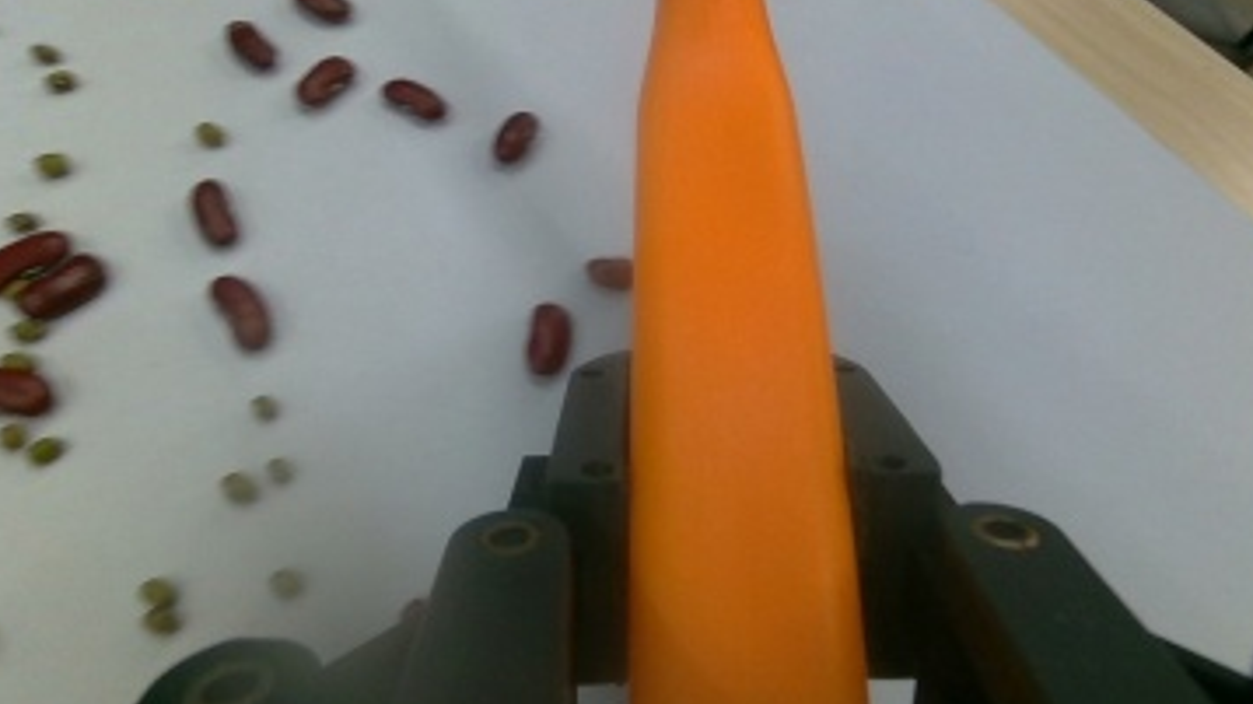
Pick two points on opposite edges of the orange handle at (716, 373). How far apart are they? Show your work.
Physical span ≈ 2.1 cm
Opposite edges: (636, 379), (831, 366)
Apparent span = sqrt((831 - 636)^2 + (379 - 366)^2) = 195 px
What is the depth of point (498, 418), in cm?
14.6
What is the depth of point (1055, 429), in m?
0.166
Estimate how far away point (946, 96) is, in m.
0.212
